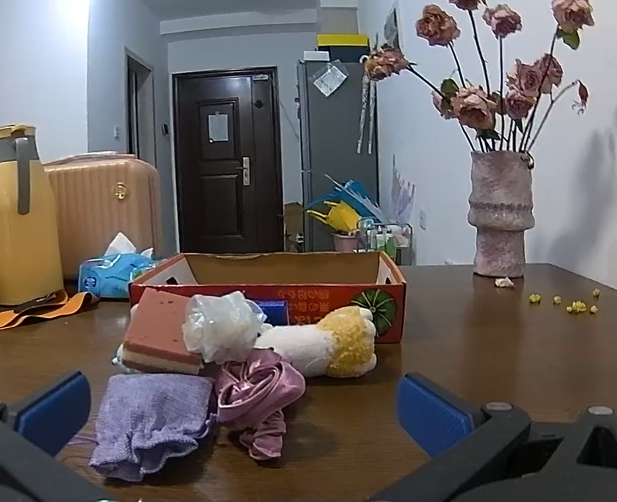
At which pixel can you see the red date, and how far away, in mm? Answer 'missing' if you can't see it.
missing
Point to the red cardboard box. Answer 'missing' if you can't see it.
(313, 300)
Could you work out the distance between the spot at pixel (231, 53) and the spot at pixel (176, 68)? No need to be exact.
652 mm
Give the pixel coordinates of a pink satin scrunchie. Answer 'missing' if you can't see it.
(261, 397)
